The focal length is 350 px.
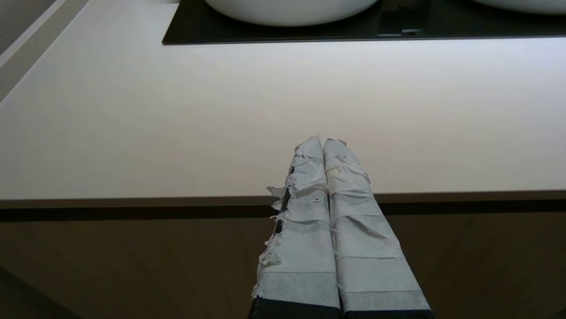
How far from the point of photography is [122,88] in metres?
0.418

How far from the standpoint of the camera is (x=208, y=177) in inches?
12.56

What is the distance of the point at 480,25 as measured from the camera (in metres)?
0.509

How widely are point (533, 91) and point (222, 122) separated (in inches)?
14.33

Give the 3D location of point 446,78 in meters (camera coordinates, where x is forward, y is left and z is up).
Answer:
(0.419, -0.201, 0.100)

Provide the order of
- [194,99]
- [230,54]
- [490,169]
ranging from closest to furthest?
1. [490,169]
2. [194,99]
3. [230,54]

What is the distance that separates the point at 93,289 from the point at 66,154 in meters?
0.175

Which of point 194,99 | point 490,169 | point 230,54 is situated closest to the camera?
point 490,169

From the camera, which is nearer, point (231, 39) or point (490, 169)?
point (490, 169)

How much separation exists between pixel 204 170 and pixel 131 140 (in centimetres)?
9.2

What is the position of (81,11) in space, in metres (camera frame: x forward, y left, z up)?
(0.563, 0.322, 0.235)

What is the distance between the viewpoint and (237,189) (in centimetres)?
30.8

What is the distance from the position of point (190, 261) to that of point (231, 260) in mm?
44

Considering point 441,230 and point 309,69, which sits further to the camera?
point 309,69

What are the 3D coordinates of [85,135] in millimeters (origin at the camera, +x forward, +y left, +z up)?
(362, 206, 24)

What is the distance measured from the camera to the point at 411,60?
1.464 ft

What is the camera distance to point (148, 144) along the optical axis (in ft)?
1.152

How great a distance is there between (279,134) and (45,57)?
354 millimetres

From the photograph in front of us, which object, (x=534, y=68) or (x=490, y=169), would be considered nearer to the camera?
(x=490, y=169)

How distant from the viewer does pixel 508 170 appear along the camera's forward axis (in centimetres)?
31.5

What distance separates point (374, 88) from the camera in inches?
16.00

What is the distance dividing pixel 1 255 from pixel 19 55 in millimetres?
248

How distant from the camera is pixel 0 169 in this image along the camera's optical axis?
1.091ft
